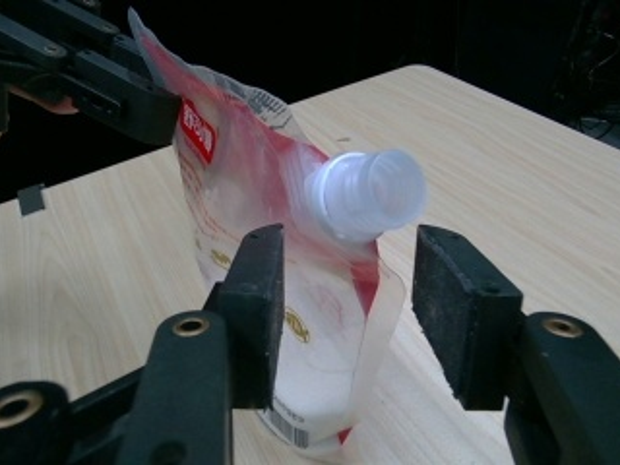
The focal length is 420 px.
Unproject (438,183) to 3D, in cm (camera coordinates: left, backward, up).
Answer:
(-12.4, -40.5, 4.8)

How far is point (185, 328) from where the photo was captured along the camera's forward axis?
69mm

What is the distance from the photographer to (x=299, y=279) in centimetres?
14.4

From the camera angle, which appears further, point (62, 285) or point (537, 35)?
point (537, 35)

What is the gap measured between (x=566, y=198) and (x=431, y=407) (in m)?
0.25

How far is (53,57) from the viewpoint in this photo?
0.15 m

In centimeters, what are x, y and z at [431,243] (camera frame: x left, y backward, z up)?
(-2.7, -9.4, -0.2)

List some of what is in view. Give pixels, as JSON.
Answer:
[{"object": "white spout", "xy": [367, 194]}]

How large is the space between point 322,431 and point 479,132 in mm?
388

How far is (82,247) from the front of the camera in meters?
0.36

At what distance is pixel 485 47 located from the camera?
1357 millimetres

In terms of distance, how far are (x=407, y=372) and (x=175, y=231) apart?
0.23 meters

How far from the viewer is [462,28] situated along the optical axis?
1.35 metres

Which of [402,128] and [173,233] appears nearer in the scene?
[173,233]

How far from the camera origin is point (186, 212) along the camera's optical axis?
391 millimetres

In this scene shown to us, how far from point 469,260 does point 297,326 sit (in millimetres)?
86

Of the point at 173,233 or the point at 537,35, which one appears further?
the point at 537,35

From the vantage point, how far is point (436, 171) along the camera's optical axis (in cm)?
41.8
